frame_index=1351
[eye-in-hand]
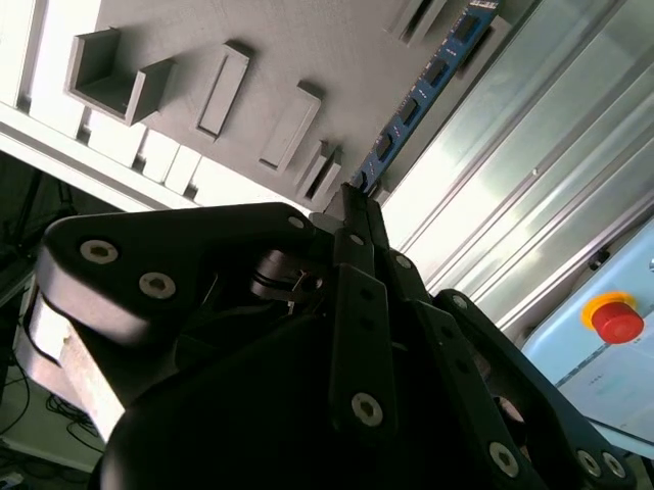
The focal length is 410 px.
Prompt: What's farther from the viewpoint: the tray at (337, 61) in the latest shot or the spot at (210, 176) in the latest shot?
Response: The spot at (210, 176) in the latest shot.

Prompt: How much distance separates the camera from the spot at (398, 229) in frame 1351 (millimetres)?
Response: 302 millimeters.

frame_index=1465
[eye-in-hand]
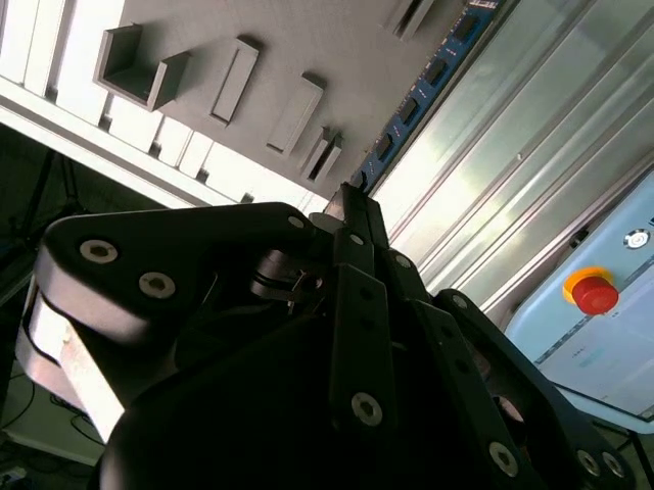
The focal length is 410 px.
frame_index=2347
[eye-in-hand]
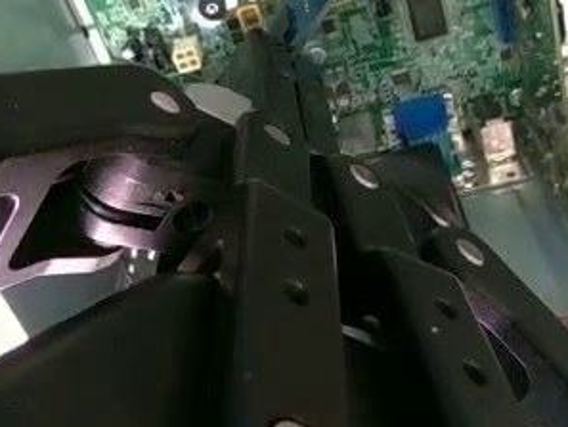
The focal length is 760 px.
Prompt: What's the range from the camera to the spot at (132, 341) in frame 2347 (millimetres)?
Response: 77 millimeters.

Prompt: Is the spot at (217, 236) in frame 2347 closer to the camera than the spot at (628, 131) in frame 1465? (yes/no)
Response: Yes.

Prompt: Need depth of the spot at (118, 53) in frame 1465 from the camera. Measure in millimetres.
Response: 245 millimeters.

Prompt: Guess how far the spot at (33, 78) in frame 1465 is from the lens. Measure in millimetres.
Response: 286 millimeters.

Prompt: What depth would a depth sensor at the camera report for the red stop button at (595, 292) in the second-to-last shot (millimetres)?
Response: 299 millimeters.

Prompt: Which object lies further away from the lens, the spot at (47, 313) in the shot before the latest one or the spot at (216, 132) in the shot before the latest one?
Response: The spot at (216, 132) in the shot before the latest one.

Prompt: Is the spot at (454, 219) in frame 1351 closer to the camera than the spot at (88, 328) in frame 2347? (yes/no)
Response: No.

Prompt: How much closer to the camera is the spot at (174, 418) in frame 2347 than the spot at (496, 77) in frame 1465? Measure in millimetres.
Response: 200 millimeters.

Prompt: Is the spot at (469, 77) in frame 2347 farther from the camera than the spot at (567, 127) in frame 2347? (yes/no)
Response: Yes.

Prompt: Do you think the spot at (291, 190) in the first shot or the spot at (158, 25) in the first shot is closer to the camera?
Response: The spot at (158, 25) in the first shot.

